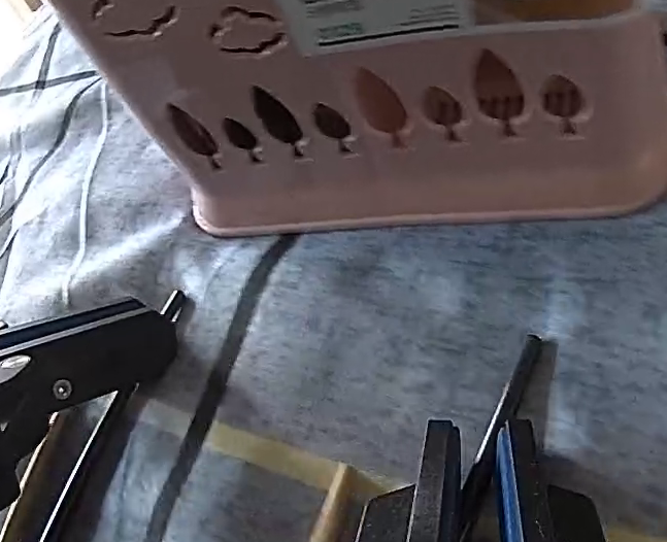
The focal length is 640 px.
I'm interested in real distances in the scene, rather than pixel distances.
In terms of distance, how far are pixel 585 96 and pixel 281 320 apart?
9.2 cm

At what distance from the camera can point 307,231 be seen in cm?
17.8

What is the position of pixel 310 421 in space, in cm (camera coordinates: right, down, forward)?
(-0.6, 3.5, 14.4)

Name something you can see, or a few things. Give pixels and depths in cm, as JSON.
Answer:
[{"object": "basket", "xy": [436, 25], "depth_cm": 11.9}, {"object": "black chopstick", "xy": [515, 380], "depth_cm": 12.8}]

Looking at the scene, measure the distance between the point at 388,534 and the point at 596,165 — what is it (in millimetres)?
97

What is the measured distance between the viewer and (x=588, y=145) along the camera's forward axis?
135 millimetres

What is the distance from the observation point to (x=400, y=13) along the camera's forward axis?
0.119 metres

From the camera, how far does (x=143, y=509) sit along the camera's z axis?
0.493ft

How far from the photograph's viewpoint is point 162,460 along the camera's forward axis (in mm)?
156

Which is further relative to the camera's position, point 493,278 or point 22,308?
point 22,308

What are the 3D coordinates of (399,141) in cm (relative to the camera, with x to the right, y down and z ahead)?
(1.5, -3.1, 15.2)

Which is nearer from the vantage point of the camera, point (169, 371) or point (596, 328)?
point (596, 328)

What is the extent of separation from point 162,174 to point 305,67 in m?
0.104

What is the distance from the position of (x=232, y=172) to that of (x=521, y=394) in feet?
0.331

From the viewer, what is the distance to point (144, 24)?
13.8 centimetres

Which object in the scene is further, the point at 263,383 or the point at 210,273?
the point at 210,273

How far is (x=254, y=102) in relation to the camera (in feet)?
0.503

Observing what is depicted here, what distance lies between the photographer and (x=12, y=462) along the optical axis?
114mm
